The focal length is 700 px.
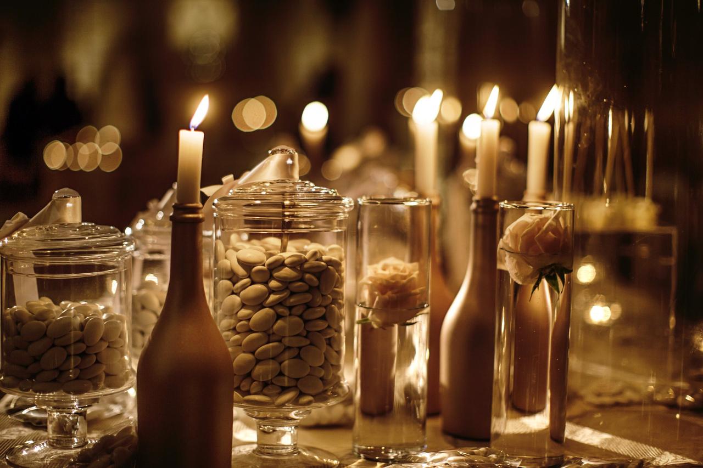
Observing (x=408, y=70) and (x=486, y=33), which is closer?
(x=486, y=33)

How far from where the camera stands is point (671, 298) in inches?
31.0

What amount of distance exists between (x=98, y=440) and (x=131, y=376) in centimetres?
7

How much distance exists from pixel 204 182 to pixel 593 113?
7.26ft

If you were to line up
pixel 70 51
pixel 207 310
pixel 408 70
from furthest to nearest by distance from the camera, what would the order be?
pixel 408 70 → pixel 70 51 → pixel 207 310

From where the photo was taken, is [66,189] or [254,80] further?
[254,80]

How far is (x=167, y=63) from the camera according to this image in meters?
3.05

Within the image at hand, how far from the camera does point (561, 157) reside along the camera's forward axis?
2.82 feet

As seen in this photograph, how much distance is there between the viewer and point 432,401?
924mm

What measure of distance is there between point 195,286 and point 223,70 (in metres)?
2.66

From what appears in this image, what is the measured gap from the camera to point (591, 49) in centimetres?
80

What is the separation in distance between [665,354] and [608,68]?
1.09 ft

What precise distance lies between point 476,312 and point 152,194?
2.12 metres

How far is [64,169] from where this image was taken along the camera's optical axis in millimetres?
2551

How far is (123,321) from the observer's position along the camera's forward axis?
0.73 metres

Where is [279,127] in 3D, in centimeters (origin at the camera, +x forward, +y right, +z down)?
(331, -34, -51)

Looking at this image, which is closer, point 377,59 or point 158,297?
point 158,297

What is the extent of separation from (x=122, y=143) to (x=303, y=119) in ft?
3.00

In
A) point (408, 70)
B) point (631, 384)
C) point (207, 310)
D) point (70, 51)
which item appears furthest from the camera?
point (408, 70)

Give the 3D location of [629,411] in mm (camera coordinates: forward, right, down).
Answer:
(826, 330, 211)

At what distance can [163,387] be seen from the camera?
627 mm

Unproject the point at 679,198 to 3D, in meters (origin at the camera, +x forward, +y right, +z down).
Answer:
(0.78, 0.37, -0.04)

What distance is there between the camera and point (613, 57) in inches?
31.0
